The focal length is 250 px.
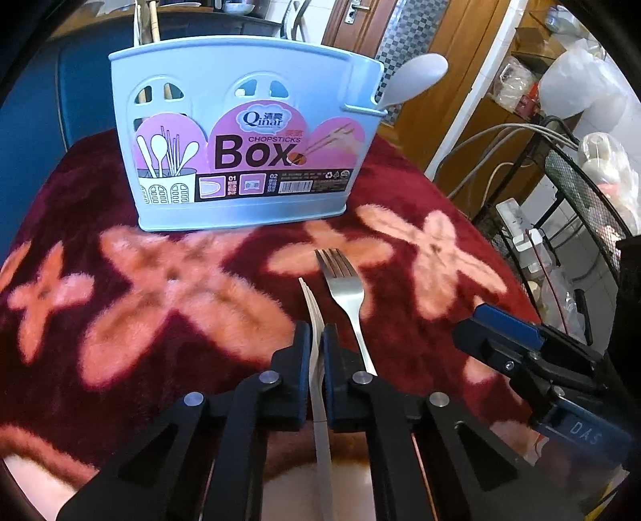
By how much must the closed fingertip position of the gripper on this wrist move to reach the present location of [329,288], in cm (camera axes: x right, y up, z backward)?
(0.7, 2.2, -2.7)

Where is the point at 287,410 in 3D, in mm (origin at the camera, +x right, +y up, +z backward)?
(-10, -46, -69)

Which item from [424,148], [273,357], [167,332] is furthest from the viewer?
[424,148]

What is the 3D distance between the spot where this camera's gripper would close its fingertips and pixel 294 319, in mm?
19

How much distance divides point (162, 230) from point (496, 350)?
0.747ft

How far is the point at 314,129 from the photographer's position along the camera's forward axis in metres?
0.141

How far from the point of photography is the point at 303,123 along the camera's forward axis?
0.135 meters

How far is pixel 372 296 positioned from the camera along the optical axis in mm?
168

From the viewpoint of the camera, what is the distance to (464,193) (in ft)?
3.200

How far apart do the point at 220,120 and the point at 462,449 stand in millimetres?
176

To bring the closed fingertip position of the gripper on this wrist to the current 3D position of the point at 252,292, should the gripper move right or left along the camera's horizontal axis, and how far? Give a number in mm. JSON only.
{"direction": "left", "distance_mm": 41}

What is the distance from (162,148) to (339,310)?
5.93 inches

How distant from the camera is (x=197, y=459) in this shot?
0.152 feet

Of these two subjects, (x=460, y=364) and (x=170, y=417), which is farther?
(x=460, y=364)

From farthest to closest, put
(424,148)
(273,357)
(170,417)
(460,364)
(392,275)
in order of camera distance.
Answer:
1. (424,148)
2. (392,275)
3. (460,364)
4. (273,357)
5. (170,417)

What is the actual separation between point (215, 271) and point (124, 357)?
0.081 metres

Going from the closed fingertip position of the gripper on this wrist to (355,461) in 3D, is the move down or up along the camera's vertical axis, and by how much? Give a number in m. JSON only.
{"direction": "down", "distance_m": 0.065}

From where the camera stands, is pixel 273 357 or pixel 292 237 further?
pixel 292 237

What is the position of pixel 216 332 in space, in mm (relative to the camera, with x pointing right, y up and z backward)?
(-57, -36, -125)

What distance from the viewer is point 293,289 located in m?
0.156

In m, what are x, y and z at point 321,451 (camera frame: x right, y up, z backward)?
(0.001, -0.089, -0.095)

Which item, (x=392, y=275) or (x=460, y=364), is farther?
(x=392, y=275)

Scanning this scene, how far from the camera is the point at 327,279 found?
16.1 cm

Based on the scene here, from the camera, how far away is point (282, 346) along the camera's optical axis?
12.9cm

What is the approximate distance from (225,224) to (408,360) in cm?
16.4

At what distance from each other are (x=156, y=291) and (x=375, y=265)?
15.7 centimetres

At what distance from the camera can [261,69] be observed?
96mm
